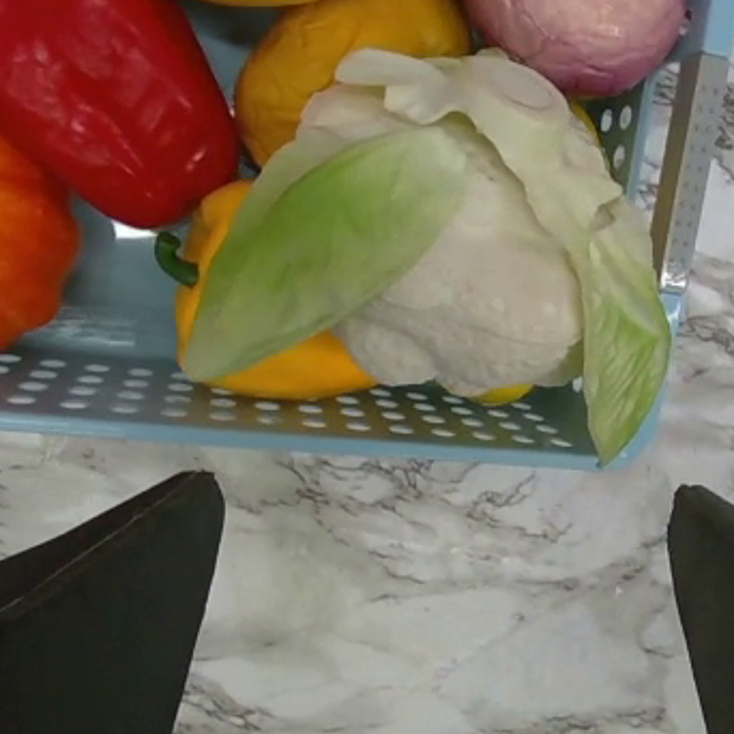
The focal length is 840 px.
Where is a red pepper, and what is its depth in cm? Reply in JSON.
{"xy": [69, 50], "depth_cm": 23.7}
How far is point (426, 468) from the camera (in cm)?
36.9
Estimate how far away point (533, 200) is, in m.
0.21
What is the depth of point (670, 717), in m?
0.44
